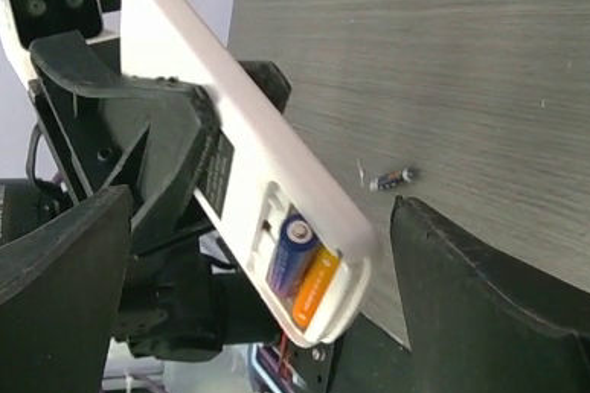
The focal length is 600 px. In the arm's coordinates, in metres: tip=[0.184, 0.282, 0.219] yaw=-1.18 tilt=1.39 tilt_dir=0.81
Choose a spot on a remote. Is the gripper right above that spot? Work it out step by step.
Remote: pixel (266, 142)
Where the gripper would land: (301, 208)
Gap right in the image ≈ -0.007 m
Gap up in the image ≈ 0.018 m
Image right, in the arm's axes = (cos(yaw), sin(yaw)) = (cos(-1.18), sin(-1.18)) = (0.381, -0.925)
Image up, in the arm's axes = (-sin(yaw), cos(yaw)) = (0.925, 0.381)
Move = gap right × image right + gap up × image up = -0.007 × (0.381, -0.925) + 0.018 × (0.925, 0.381) = (0.014, 0.013) m
New position = tip + move = (0.184, 0.282) + (0.014, 0.013) = (0.198, 0.295) m
Distance to move = √(0.014² + 0.013²) = 0.019 m
Lined up (within 0.02 m)? 0.019 < 0.02, so yes
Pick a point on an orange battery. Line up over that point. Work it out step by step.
Orange battery: pixel (314, 288)
Where the gripper would land: (301, 208)
Gap right in the image ≈ -0.010 m, ignoring height (the point only appears right of the landing spot because of the viewpoint)
Gap up in the image ≈ -0.021 m
Image right, in the arm's axes = (cos(yaw), sin(yaw)) = (cos(-1.18), sin(-1.18)) = (0.381, -0.925)
Image up, in the arm's axes = (-sin(yaw), cos(yaw)) = (0.925, 0.381)
Move = gap right × image right + gap up × image up = -0.010 × (0.381, -0.925) + (-0.021) × (0.925, 0.381) = (-0.023, 0.001) m
New position = tip + move = (0.184, 0.282) + (-0.023, 0.001) = (0.161, 0.283) m
Distance to move = √((-0.023)² + 0.001²) = 0.023 m
Lined up already (within 0.02 m)? 0.023 ≥ 0.02, so no
